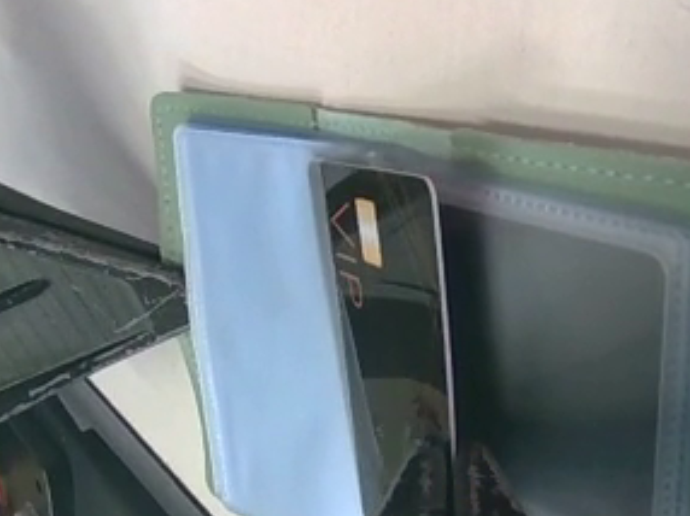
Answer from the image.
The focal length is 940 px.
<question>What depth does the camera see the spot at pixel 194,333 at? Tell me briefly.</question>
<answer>23.1cm.</answer>
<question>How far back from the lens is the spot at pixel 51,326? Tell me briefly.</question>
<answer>Estimated at 23.3cm.</answer>
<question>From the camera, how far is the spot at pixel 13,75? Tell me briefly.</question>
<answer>32.1cm or so.</answer>
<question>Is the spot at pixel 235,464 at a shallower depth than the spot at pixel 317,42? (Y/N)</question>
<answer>N</answer>
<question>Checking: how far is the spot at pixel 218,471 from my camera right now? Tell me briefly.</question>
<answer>Depth: 23.9cm.</answer>
